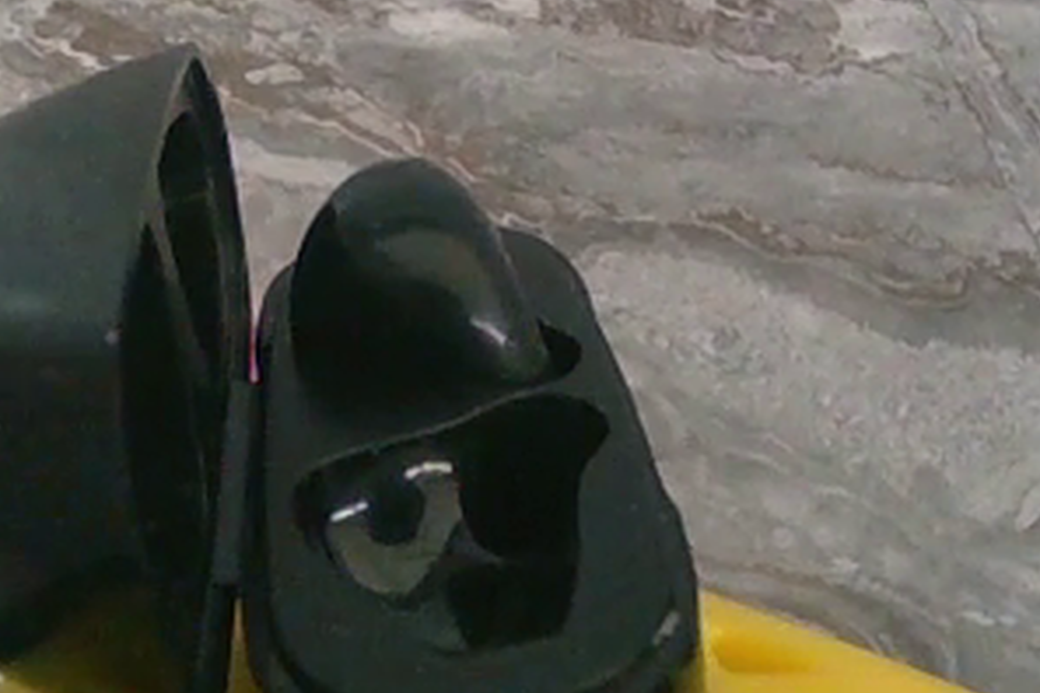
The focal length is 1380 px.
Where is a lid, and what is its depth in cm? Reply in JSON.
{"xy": [43, 309], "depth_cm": 5.6}
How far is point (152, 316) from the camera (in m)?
0.062
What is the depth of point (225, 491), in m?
0.072
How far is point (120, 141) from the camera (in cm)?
6.9
